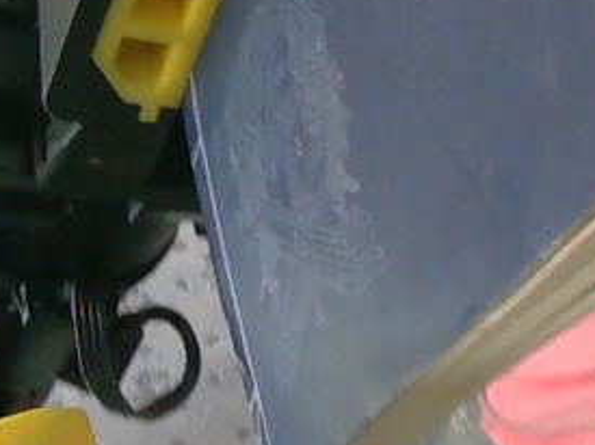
More than 20 centimetres between the camera and pixel (431, 167)?
1) No
2) Yes
-> 1
Of pixel (314, 394) and pixel (161, 355), which has the smaller depth?
1) pixel (314, 394)
2) pixel (161, 355)
-> 1
Which has the larger distance to the camera, pixel (215, 437) or pixel (174, 87)?
1) pixel (174, 87)
2) pixel (215, 437)
-> 2
depth of pixel (570, 72)
1) 8.1 centimetres
2) 5.0 centimetres
3) 3.1 centimetres
-> 1
